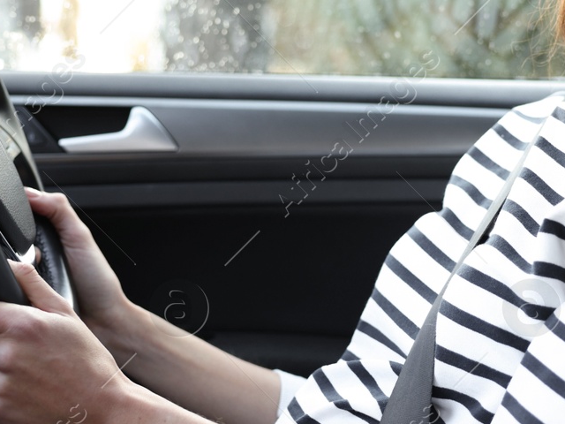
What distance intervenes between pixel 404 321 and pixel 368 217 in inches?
28.7

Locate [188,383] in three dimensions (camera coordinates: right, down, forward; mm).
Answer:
(-102, 187, 1272)

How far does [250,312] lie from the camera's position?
183 cm

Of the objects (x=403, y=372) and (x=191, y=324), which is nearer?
(x=403, y=372)

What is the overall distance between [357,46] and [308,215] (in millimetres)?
613

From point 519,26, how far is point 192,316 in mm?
924

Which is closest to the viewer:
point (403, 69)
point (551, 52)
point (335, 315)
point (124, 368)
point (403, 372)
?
point (403, 372)

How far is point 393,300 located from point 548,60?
0.64 m

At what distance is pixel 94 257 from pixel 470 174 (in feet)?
1.34

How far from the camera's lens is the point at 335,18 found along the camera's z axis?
97.1 inches

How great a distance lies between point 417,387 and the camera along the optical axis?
98cm

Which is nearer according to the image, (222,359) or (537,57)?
(222,359)

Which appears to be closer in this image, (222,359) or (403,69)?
(222,359)

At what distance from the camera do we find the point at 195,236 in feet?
6.03

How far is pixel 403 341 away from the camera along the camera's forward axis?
1094mm

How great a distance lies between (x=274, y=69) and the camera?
2.13 meters

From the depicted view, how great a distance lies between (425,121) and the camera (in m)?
1.94

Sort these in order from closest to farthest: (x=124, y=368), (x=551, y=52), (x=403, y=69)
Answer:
(x=124, y=368), (x=551, y=52), (x=403, y=69)

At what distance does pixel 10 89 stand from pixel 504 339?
1252 millimetres

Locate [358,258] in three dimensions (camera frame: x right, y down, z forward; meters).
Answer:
(0.12, 0.07, 1.82)

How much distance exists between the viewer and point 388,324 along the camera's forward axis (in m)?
1.12

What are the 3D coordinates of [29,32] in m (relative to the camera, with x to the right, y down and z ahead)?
(-0.50, -0.36, 2.26)

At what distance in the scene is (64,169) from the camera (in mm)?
1786
